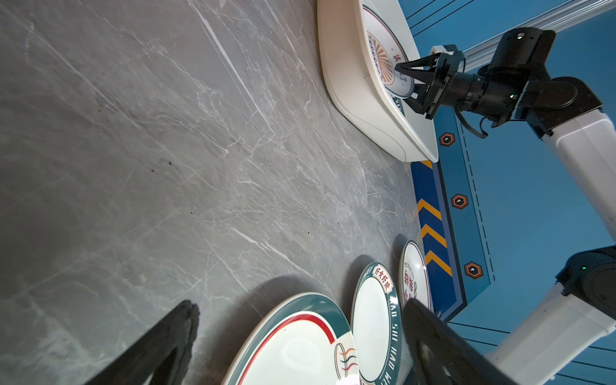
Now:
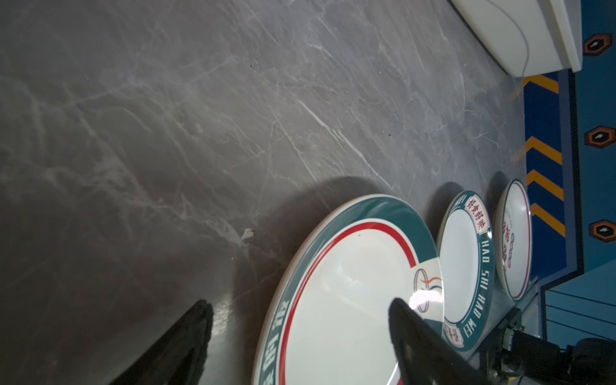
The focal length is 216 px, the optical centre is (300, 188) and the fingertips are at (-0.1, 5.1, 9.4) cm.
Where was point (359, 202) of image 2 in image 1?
[282, 308]
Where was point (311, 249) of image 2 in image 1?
[244, 357]
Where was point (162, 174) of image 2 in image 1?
[104, 330]
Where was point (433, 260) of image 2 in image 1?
[347, 334]
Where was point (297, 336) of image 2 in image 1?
out of view
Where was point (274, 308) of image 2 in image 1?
out of view
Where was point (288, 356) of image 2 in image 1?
out of view
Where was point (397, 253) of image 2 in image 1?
[319, 334]
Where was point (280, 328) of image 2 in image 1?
out of view
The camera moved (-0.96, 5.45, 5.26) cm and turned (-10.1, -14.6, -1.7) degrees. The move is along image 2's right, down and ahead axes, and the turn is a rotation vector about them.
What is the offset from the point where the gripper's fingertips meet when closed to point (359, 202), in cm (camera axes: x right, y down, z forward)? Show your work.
Same point in image 1: (282, 308)
Lens distortion: small, but non-square pixels can throw off triangulation
Estimated depth: about 15.0 cm
Right of the camera = (x - centre x) * depth / focal length = (359 - 300) * 15.0 / 216 = 4.1 cm
Down from the camera = (y - centre y) * depth / focal length = (202 - 188) * 15.0 / 216 = 1.0 cm
From the fingertips = (right, down, depth) - fingertips = (4.1, 1.0, 15.0) - (-0.1, 5.1, 9.4) = (4.2, -4.1, 5.6) cm
If I closed now, would that point be between the fingertips? no
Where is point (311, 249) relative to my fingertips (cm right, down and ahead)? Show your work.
Same point in image 1: (244, 357)
Lens distortion: small, but non-square pixels can throw off triangulation
Estimated depth: about 12.4 cm
Right of the camera: about 0.6 cm
Down from the camera: about 3.3 cm
From the fingertips = (right, down, depth) - fingertips = (0.6, 3.3, 12.4) - (-0.1, 5.1, 9.4) = (0.7, -1.8, 3.0) cm
If I closed now, would that point be between the fingertips? no
